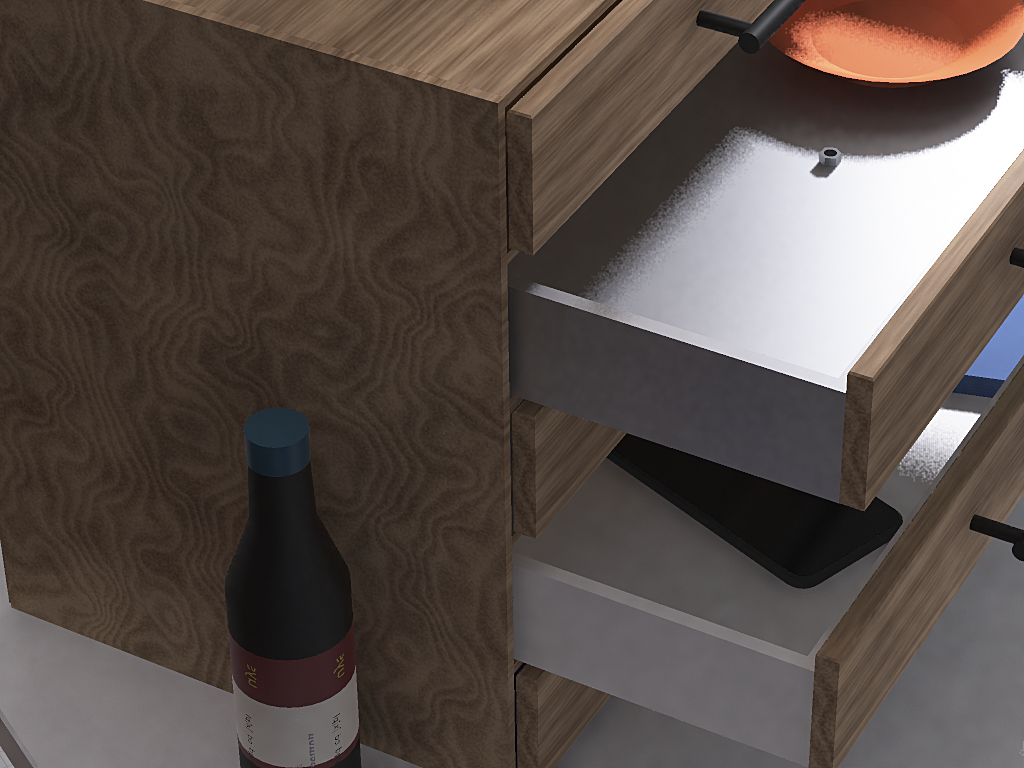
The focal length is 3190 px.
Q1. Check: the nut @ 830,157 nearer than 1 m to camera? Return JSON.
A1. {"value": false}

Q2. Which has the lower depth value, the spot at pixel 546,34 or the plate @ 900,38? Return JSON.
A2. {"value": "spot at pixel 546,34"}

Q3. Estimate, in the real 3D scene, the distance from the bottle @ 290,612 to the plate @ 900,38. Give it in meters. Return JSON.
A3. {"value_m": 0.5}

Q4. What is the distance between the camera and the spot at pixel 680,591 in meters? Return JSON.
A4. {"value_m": 1.6}

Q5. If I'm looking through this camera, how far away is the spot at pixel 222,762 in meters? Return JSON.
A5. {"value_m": 1.6}

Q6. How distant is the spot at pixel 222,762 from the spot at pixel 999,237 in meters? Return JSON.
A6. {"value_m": 0.5}

